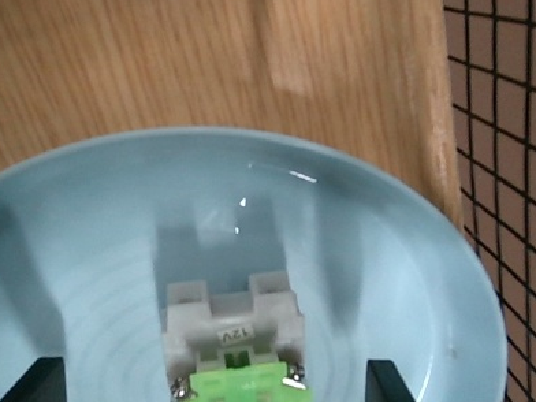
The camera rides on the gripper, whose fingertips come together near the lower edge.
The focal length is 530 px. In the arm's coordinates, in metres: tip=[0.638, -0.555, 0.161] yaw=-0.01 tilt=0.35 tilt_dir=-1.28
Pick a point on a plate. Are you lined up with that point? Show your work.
Plate: pixel (51, 259)
Where the gripper would land: (215, 390)
Error right in the picture ~ -0.042 m
Error up in the picture ~ 0.050 m
Picture right, in the arm's axes = (cos(yaw), sin(yaw)) = (cos(-0.01), sin(-0.01)) = (1.000, -0.010)
Picture up, in the arm's axes = (-sin(yaw), cos(yaw)) = (0.010, 1.000)
Move = error right * picture right + error up * picture up = -0.042 * (1.000, -0.010) + 0.050 * (0.010, 1.000) = (-0.042, 0.050) m
Goal = tip + move = (0.638, -0.555) + (-0.042, 0.050) = (0.596, -0.505) m
Distance to move = sqrt((-0.042)**2 + 0.050**2) = 0.065 m
Lined up (within 0.02 m)? 0.065 >= 0.02, so no
